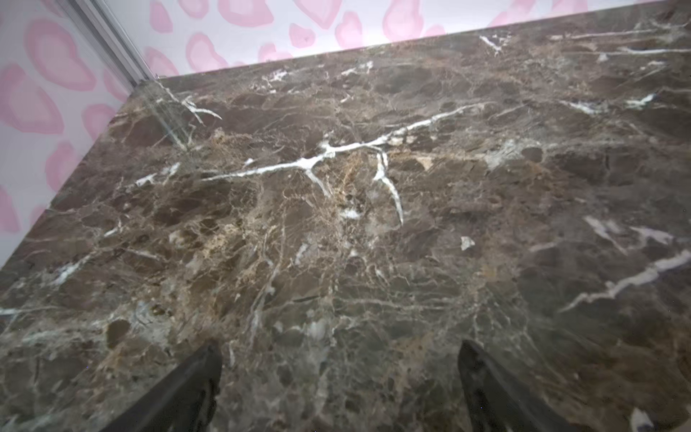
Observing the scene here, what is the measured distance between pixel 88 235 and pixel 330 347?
22.4cm

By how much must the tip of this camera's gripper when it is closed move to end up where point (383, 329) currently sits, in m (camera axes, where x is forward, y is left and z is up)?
(0.045, -0.026, -0.011)

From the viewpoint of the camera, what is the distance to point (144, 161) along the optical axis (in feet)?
0.81

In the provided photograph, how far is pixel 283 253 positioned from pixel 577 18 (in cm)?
44.3

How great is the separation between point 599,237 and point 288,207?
211 mm

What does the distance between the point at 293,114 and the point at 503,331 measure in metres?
0.25

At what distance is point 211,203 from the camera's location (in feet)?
0.68

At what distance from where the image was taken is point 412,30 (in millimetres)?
340

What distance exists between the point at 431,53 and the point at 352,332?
1.022 feet

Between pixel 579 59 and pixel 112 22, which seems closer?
pixel 579 59

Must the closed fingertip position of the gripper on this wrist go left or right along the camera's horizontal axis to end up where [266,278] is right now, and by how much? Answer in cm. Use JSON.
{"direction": "left", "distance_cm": 4.8}

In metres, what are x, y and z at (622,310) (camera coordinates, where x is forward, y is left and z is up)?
(0.131, -0.155, -0.048)

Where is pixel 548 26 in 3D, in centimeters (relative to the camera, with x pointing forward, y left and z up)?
(29.7, -26.1, 21.9)

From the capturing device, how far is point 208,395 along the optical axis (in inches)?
3.39

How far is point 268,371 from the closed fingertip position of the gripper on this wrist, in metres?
0.06

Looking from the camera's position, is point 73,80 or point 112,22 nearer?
point 73,80

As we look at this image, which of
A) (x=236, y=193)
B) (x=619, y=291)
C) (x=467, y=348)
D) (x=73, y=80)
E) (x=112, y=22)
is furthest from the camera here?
(x=112, y=22)

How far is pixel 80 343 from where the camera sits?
0.511 feet

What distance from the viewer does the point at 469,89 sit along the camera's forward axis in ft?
0.82

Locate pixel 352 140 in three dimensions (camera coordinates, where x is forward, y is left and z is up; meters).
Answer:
(0.228, -0.014, 0.066)

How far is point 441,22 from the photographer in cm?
33.5

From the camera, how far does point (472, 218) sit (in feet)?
0.56

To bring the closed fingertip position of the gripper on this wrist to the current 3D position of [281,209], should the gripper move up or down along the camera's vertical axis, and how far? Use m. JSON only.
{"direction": "up", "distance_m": 0.055}

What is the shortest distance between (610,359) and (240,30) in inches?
18.14

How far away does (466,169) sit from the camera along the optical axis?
7.65 inches

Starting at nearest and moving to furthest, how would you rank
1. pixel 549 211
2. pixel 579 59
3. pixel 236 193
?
pixel 549 211
pixel 236 193
pixel 579 59

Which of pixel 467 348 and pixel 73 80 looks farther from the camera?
pixel 73 80
